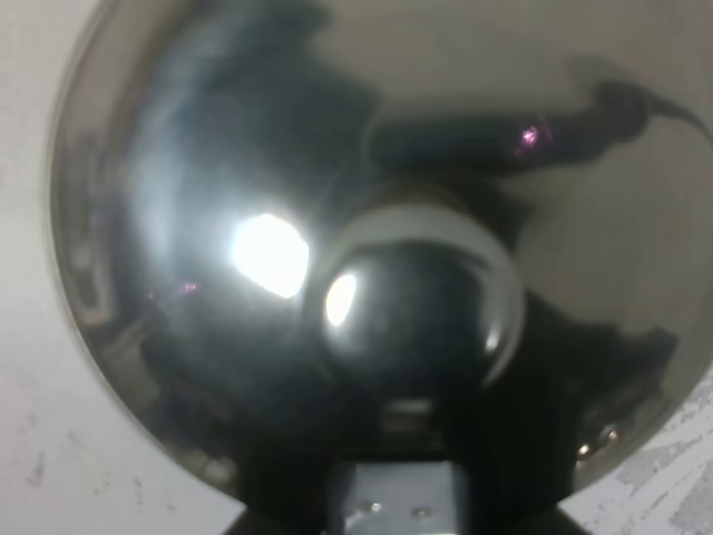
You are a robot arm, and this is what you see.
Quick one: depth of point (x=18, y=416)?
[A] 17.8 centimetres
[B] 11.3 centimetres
A
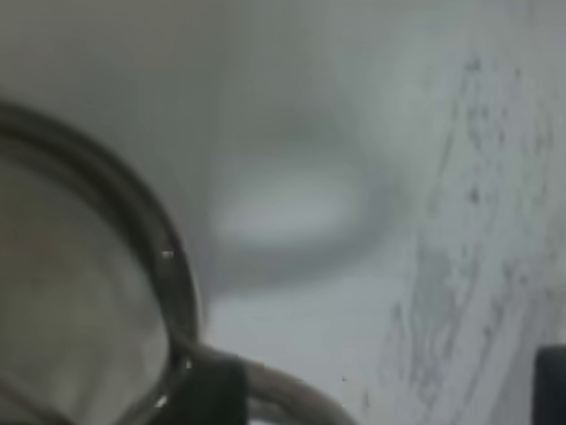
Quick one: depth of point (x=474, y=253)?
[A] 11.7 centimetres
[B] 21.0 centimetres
B
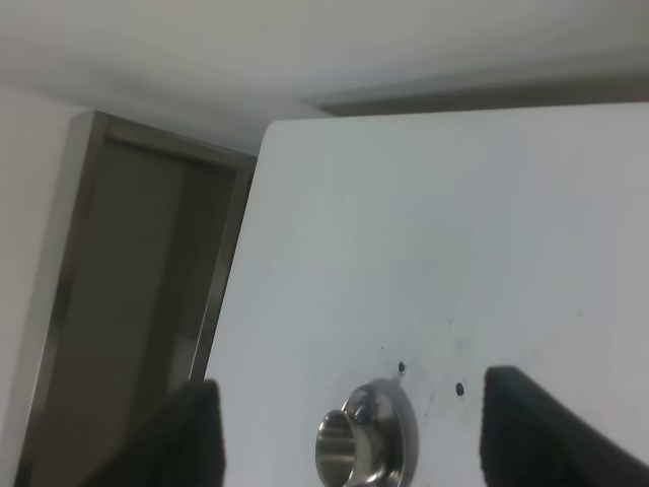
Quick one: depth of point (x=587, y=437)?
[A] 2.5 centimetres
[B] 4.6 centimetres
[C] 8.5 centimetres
C
